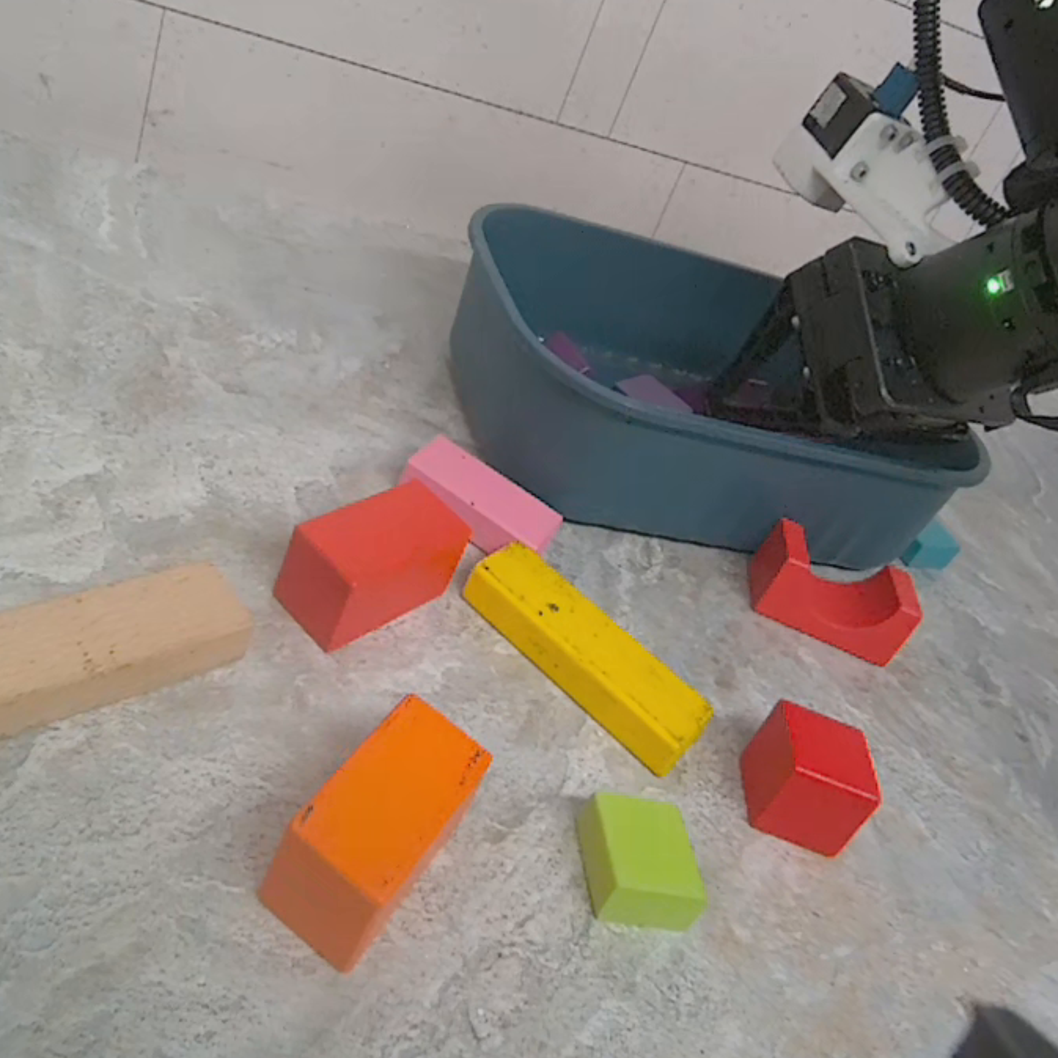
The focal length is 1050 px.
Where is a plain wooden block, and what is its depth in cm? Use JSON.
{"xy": [10, 672], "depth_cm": 28.1}
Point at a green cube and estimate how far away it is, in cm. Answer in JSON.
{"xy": [639, 860], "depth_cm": 30.9}
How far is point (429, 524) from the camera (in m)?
0.38
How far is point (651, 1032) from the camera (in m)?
0.28
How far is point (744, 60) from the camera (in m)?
0.71
